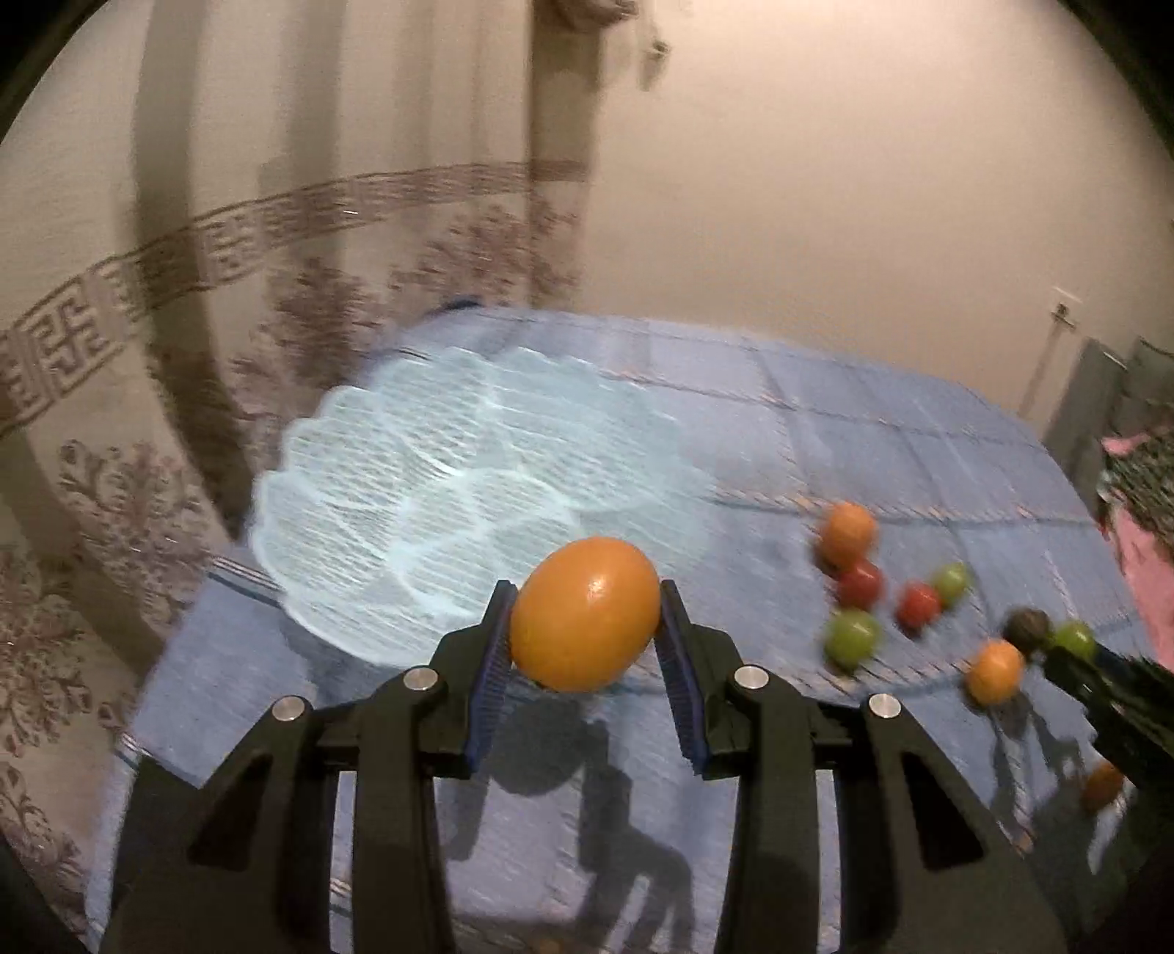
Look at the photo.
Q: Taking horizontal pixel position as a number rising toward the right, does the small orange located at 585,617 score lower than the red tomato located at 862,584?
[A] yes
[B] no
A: [A]
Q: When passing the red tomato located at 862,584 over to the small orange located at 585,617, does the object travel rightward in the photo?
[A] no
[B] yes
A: [A]
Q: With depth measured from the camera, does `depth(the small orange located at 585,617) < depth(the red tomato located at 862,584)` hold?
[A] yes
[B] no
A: [A]
